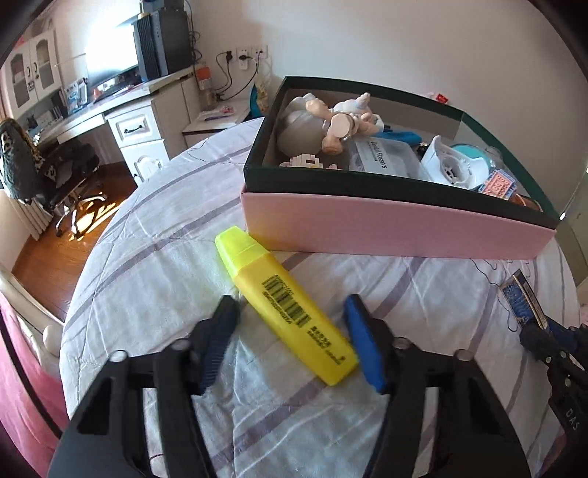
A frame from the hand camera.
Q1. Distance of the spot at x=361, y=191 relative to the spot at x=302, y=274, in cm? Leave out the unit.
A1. 5.8

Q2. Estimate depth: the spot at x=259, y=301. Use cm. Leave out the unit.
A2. 10.7

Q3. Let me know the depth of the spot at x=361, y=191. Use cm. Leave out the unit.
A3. 10.3

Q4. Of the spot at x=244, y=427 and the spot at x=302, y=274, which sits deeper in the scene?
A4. spot at x=302, y=274

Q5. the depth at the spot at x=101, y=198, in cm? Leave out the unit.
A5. 122.1

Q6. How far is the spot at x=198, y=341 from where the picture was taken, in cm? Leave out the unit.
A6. 7.6

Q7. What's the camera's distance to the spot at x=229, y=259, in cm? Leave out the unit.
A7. 11.9

